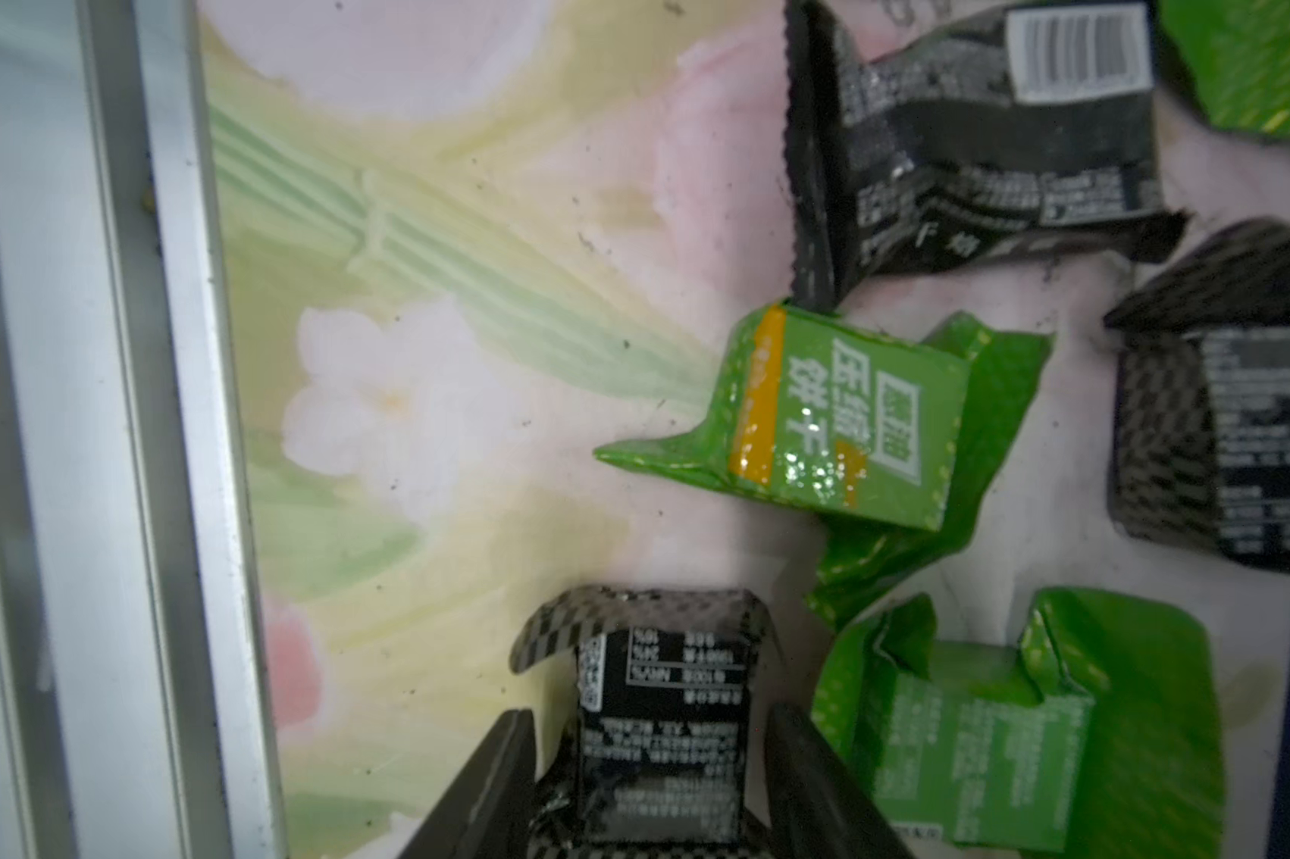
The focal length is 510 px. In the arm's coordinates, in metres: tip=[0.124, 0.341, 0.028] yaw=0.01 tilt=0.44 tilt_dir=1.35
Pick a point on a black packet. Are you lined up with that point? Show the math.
Black packet: pixel (662, 754)
Where the gripper would land: (648, 737)
Offset right in the image: about 0.002 m
Offset up in the image: about -0.002 m
Image right, in the arm's axes = (cos(yaw), sin(yaw)) = (cos(0.01), sin(0.01)) = (1.000, 0.010)
Image up, in the arm's axes = (-sin(yaw), cos(yaw)) = (-0.010, 1.000)
Move = offset right * image right + offset up * image up = 0.002 * (1.000, 0.010) + (-0.002) * (-0.010, 1.000) = (0.002, -0.002) m
Target = tip + move = (0.124, 0.341) + (0.002, -0.002) = (0.126, 0.339) m
Length of the move = sqrt(0.002^2 + (-0.002)^2) = 0.003 m
Lined up (within 0.02 m)? 0.003 < 0.02, so yes
